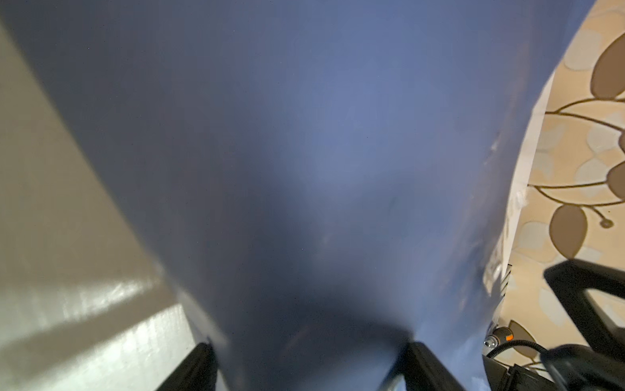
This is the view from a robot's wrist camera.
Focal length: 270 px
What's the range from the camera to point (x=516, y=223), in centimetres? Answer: 56.3 centimetres
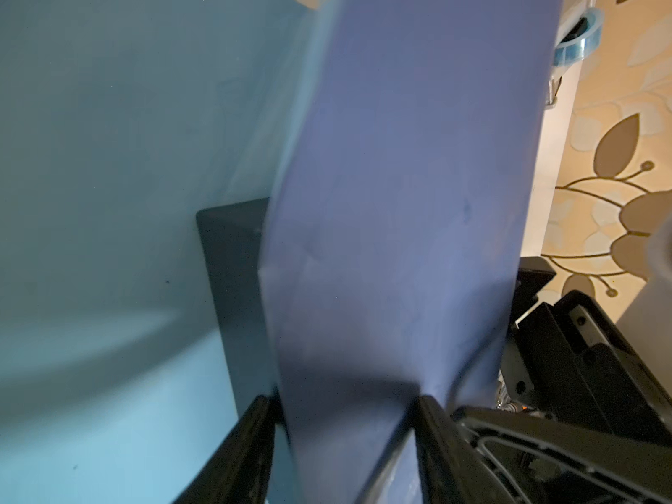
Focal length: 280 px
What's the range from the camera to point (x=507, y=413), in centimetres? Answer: 11.0 centimetres
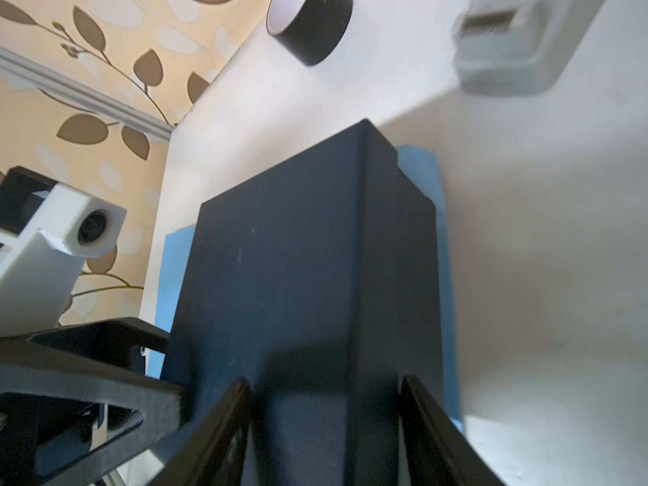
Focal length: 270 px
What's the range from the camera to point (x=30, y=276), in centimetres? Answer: 13.8 centimetres
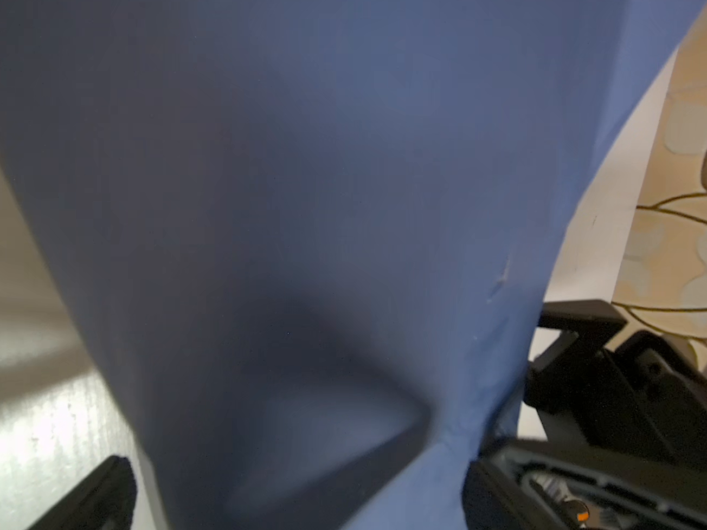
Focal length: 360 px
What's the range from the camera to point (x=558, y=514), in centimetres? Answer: 15.4 centimetres
